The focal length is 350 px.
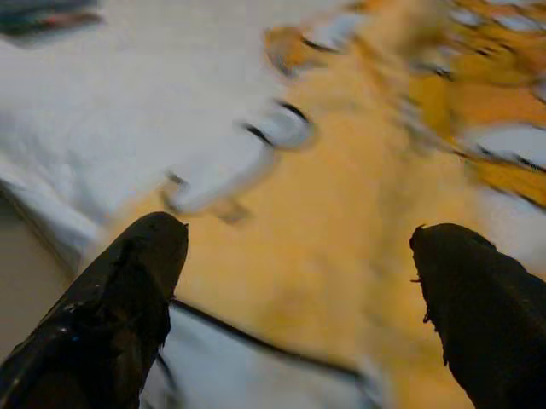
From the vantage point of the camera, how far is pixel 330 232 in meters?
0.218

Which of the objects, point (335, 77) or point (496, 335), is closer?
point (496, 335)

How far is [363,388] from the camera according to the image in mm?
160

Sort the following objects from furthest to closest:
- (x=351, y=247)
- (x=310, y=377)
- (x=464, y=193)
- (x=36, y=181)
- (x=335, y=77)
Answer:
1. (x=36, y=181)
2. (x=335, y=77)
3. (x=464, y=193)
4. (x=351, y=247)
5. (x=310, y=377)

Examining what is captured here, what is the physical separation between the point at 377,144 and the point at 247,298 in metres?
0.155

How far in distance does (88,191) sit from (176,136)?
114mm

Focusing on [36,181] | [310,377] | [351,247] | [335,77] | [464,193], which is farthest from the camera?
[36,181]

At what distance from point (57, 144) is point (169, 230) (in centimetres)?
45.5

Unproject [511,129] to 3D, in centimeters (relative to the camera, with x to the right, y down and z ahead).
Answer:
(23.4, -7.4, 34.4)

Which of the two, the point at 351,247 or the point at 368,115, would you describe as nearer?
the point at 351,247

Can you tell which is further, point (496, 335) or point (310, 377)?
point (310, 377)

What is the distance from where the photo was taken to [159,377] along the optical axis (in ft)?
0.688

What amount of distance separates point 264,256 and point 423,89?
223mm

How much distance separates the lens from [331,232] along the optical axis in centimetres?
21.7

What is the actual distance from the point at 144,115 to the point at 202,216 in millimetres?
265

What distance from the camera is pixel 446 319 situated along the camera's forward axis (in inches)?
3.34

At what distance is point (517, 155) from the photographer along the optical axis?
12.15 inches

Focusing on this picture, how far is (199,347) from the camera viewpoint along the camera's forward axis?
20.3cm

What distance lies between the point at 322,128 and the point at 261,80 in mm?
243

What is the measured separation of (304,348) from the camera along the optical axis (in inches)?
7.02

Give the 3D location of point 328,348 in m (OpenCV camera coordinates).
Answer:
(0.027, 0.073, 0.175)

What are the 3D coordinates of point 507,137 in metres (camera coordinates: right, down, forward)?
(0.222, -0.064, 0.332)

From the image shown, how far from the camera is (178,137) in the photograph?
1.333 ft
